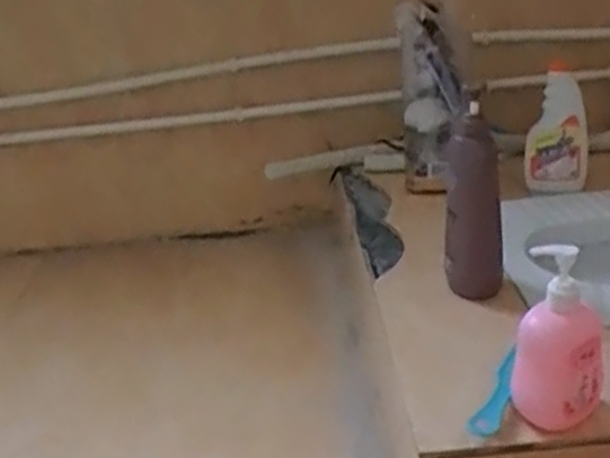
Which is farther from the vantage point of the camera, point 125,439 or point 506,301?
point 125,439

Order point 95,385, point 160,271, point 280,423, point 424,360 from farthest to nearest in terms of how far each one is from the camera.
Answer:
point 160,271 > point 95,385 > point 280,423 > point 424,360

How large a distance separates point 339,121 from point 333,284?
0.41 m

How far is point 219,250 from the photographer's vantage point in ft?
5.30

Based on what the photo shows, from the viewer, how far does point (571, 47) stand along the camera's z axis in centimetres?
152.8

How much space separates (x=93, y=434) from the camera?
3.818 feet

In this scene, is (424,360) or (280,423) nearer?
(424,360)

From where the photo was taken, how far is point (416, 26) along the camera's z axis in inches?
49.01

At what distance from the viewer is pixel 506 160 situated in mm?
1388

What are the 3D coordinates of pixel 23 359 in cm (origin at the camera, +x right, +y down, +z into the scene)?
(-46.0, 21.3, 130.1)

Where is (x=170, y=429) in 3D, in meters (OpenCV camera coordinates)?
(-0.198, 0.295, 1.173)

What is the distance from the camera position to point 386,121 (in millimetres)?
1730

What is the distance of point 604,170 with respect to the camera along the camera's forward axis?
140.8cm

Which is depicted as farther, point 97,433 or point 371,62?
point 371,62

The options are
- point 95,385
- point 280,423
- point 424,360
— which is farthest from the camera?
point 95,385

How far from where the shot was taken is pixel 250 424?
1.13 metres

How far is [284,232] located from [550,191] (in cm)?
59.2

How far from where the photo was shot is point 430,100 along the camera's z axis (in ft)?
4.24

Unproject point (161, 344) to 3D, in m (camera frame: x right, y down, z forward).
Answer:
(-0.242, 0.195, 1.343)

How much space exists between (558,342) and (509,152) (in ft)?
2.29

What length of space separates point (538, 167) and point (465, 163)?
1.207 ft

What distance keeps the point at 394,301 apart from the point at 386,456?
0.20 metres

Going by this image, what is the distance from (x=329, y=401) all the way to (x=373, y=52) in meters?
0.72
